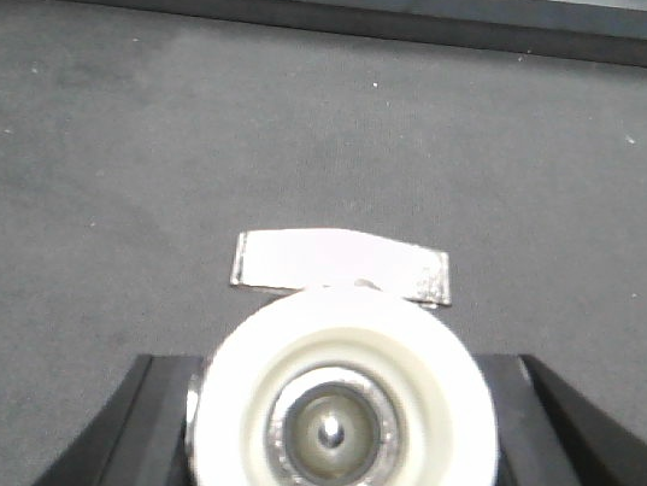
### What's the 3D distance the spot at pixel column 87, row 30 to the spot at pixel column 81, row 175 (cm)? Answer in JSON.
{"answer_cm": 31.0}

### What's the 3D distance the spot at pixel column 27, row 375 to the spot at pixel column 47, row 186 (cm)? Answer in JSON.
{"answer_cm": 22.1}

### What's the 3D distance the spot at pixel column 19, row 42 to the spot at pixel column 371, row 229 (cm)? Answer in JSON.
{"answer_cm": 55.0}

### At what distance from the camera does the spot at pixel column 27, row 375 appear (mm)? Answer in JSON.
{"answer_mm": 457}

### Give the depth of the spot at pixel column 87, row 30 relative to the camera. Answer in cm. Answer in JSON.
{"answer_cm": 82.3}

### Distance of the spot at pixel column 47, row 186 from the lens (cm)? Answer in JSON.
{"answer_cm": 60.4}

